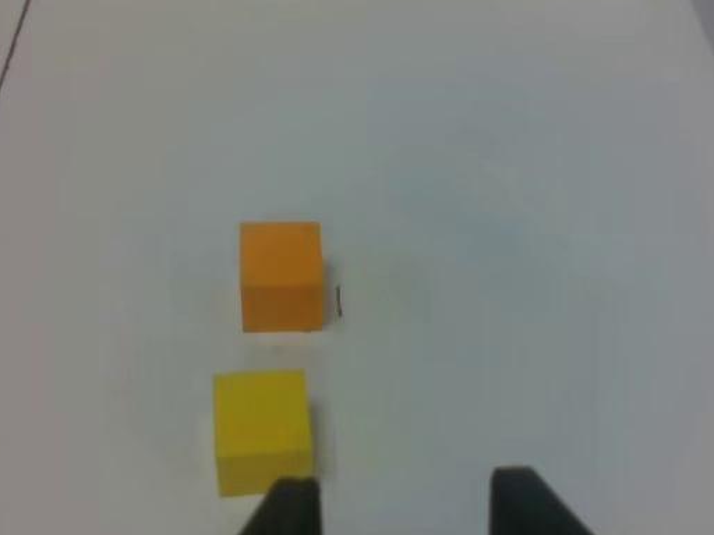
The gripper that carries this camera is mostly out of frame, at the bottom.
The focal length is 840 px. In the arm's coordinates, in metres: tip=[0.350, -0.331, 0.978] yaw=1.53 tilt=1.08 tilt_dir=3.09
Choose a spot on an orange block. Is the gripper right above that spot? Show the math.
Orange block: at (280, 258)
Spot straight below the gripper: below the image
Error right in the image ≈ -0.038 m
Error up in the image ≈ 0.220 m
Image right, in the arm's axes = (cos(yaw), sin(yaw)) = (cos(1.53), sin(1.53)) = (0.041, 0.999)
Image up, in the arm's axes = (-sin(yaw), cos(yaw)) = (-0.999, 0.041)
Move = error right × image right + error up × image up = -0.038 × (0.041, 0.999) + 0.220 × (-0.999, 0.041) = (-0.221, -0.029) m
Target = tip + move = (0.350, -0.331) + (-0.221, -0.029) = (0.129, -0.360) m
Distance to move = √((-0.221)² + (-0.029)²) = 0.223 m
Lined up (within 0.02 m)? 0.223 ≥ 0.02, so no
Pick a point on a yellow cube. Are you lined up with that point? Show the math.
Yellow cube: at (262, 422)
Spot straight below the gripper: below the image
Error right in the image ≈ -0.040 m
Error up in the image ≈ 0.132 m
Image right, in the arm's axes = (cos(yaw), sin(yaw)) = (cos(1.53), sin(1.53)) = (0.041, 0.999)
Image up, in the arm's axes = (-sin(yaw), cos(yaw)) = (-0.999, 0.041)
Move = error right × image right + error up × image up = -0.040 × (0.041, 0.999) + 0.132 × (-0.999, 0.041) = (-0.134, -0.035) m
Target = tip + move = (0.350, -0.331) + (-0.134, -0.035) = (0.216, -0.366) m
Distance to move = √((-0.134)² + (-0.035)²) = 0.138 m
Lined up (within 0.02 m)? 0.138 ≥ 0.02, so no
